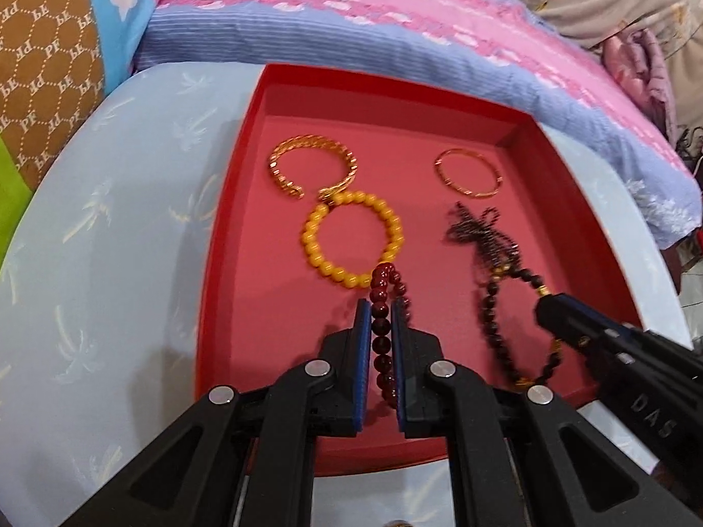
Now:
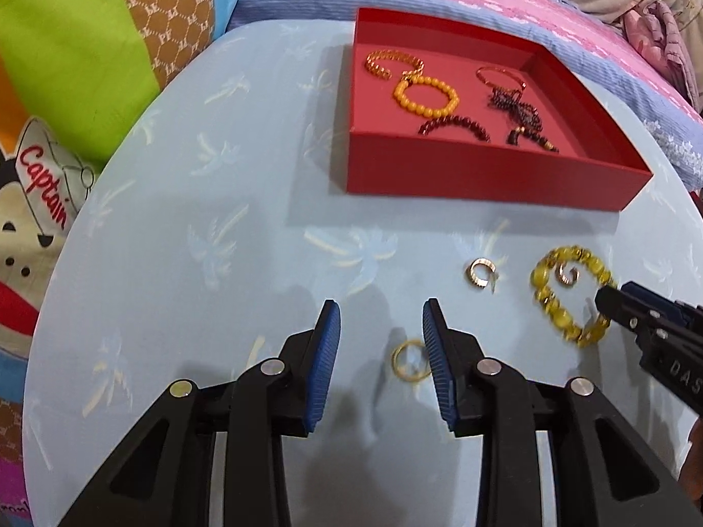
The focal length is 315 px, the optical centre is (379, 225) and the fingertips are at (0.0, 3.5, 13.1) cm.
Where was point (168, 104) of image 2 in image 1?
[31, 231]
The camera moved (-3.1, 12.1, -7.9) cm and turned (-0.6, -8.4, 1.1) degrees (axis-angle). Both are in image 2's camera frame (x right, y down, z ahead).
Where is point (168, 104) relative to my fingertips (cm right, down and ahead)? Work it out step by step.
In image 1: (31, 231)
Lens distortion: too large to triangulate
Depth ~ 23.0 cm
Right of the camera ~ -19.7 cm
Down from the camera ~ -11.3 cm
From the fingertips = (right, down, depth) - fingertips = (-19.7, -11.3, 23.0) - (0.0, 3.5, 13.1) = (-19.7, -14.8, 9.9) cm
Is that point where the fingertips would close? no
